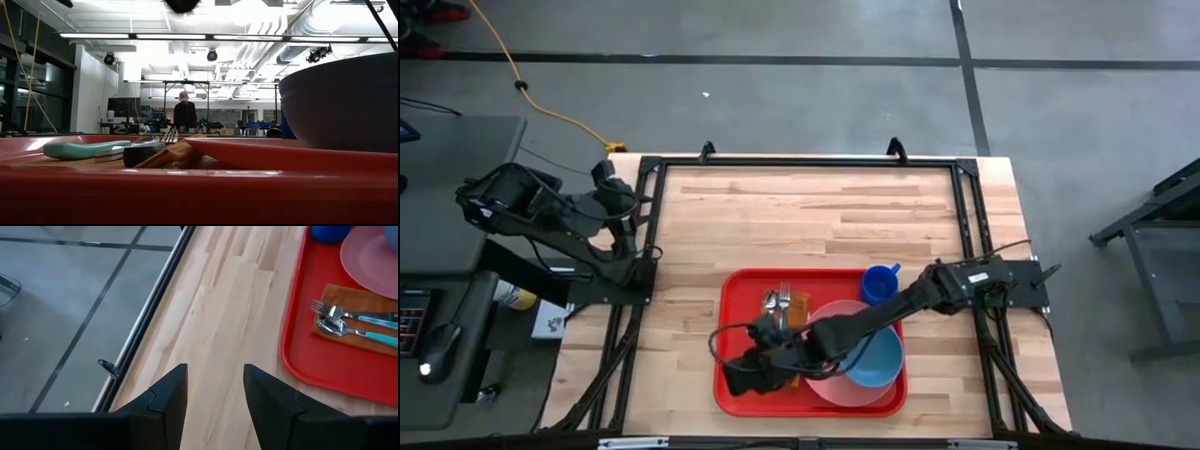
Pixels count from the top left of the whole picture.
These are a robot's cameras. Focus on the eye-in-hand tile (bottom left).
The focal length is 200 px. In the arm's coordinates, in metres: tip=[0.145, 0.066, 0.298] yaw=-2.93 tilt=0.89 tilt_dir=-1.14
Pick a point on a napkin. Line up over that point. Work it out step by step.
Napkin: at (357, 319)
Going straight down, the gripper lands at: (250, 429)
Offset right in the image ~ 0.228 m
Offset up in the image ~ 0.186 m
Image right, in the arm's axes = (cos(yaw), sin(yaw)) = (cos(-2.93), sin(-2.93)) = (-0.978, -0.210)
Image up, in the arm's axes = (-sin(yaw), cos(yaw)) = (0.210, -0.978)
Move = offset right * image right + offset up * image up = 0.228 * (-0.978, -0.210) + 0.186 * (0.210, -0.978) = (-0.184, -0.230) m
New position = tip + move = (0.145, 0.066) + (-0.184, -0.230) = (-0.039, -0.164) m
Distance to move = sqrt((-0.184)**2 + (-0.230)**2) = 0.295 m
Lined up before moving (within 0.02 m)? 0.295 >= 0.02, so no
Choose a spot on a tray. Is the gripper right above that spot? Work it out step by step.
Tray: at (311, 360)
Going straight down, the gripper lands at: (250, 429)
Offset right in the image ~ 0.131 m
Offset up in the image ~ 0.117 m
Image right, in the arm's axes = (cos(yaw), sin(yaw)) = (cos(-2.93), sin(-2.93)) = (-0.978, -0.210)
Image up, in the arm's axes = (-sin(yaw), cos(yaw)) = (0.210, -0.978)
Move = offset right * image right + offset up * image up = 0.131 * (-0.978, -0.210) + 0.117 * (0.210, -0.978) = (-0.104, -0.142) m
New position = tip + move = (0.145, 0.066) + (-0.104, -0.142) = (0.041, -0.076) m
Distance to move = sqrt((-0.104)**2 + (-0.142)**2) = 0.176 m
Lined up (within 0.02 m)? 0.176 >= 0.02, so no
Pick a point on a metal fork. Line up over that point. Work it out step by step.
Metal fork: at (329, 310)
Going straight down, the gripper lands at: (250, 429)
Offset right in the image ~ 0.185 m
Offset up in the image ~ 0.214 m
Image right, in the arm's axes = (cos(yaw), sin(yaw)) = (cos(-2.93), sin(-2.93)) = (-0.978, -0.210)
Image up, in the arm's axes = (-sin(yaw), cos(yaw)) = (0.210, -0.978)
Move = offset right * image right + offset up * image up = 0.185 * (-0.978, -0.210) + 0.214 * (0.210, -0.978) = (-0.136, -0.248) m
New position = tip + move = (0.145, 0.066) + (-0.136, -0.248) = (0.009, -0.182) m
Distance to move = sqrt((-0.136)**2 + (-0.248)**2) = 0.283 m
Lined up before moving (within 0.02 m)? 0.283 >= 0.02, so no
